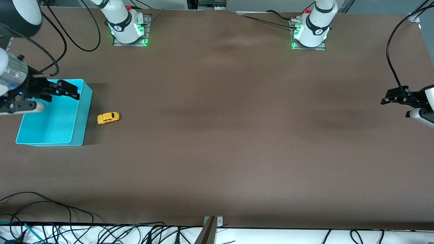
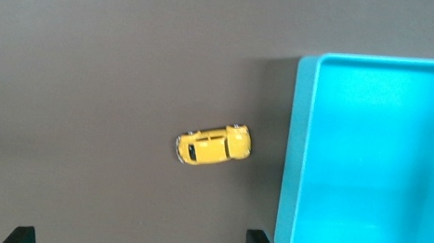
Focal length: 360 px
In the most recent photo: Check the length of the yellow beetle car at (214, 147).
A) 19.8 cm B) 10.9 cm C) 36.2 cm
B)
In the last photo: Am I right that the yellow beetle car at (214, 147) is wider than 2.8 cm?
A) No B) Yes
B)
